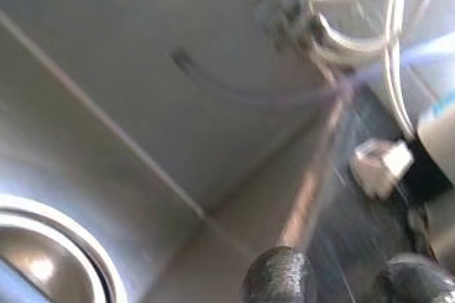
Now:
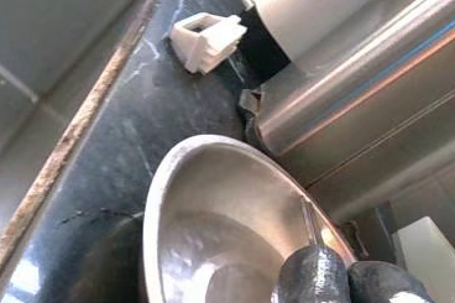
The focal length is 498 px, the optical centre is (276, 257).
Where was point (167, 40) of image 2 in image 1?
[348, 167]
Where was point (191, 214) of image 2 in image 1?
out of view
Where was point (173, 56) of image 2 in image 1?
[354, 182]
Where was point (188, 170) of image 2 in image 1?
hidden
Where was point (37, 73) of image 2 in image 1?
[207, 193]
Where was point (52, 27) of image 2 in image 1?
[226, 155]
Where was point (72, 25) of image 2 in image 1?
[243, 153]
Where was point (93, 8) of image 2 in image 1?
[264, 139]
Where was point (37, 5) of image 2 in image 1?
[216, 137]
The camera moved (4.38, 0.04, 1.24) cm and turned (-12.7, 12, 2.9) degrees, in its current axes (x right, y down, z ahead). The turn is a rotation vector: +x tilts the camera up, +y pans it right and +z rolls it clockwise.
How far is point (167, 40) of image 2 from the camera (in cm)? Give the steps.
In image 1: (348, 167)
Lens distortion: small
Without the rotation = (348, 167) rotated by (12.7, -12, -2.9) degrees = (236, 46)
Disparity in x = 236 − 167 = 69 px
Pixels from centre = 236 − 276 = -40 px
Depth = (focal length × move right − pixels from centre × move ahead) ÷ disparity = (498 × 4.38 − (-40) × 1.24) ÷ 69 = (2181.24 − (-49.6)) ÷ 69 = 2230.84 ÷ 69 = 32.3 cm
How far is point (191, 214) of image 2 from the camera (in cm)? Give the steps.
In image 1: out of view, so can't triangulate
Depth by eye ≈ 23.1 cm
